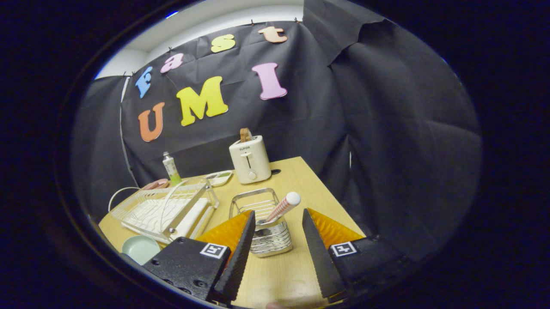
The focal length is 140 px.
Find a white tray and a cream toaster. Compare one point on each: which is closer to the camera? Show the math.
White tray: at (219, 177), depth ≈ 61.2 cm
Cream toaster: at (250, 159), depth ≈ 47.1 cm
Compare the depths: 47.1 < 61.2
Answer: cream toaster
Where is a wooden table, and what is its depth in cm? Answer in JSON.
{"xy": [300, 180], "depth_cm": 46.0}
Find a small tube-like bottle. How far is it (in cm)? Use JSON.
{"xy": [170, 167], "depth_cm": 53.0}
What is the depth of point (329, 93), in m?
0.730
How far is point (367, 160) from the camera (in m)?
0.661
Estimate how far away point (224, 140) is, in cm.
77.1
